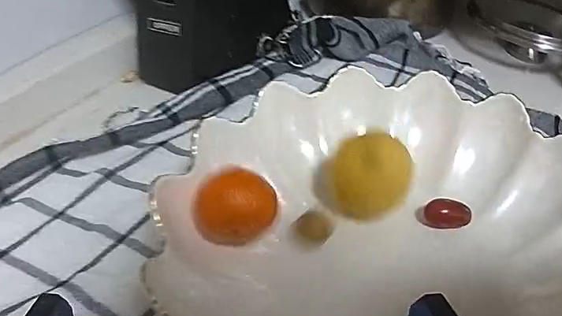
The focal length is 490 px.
Q1. To bring the black knife block located at [199, 30] toward the lemon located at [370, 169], should the gripper drag it rightward in the image?
A1. Yes

Q2. Would a gripper nudging the lemon straight to the image's vertical midline push it right or left?
A2. Left

Q3. If the items were listed from top to bottom as they appear in the image, would the black knife block located at [199, 30] come before the lemon?
A3. Yes

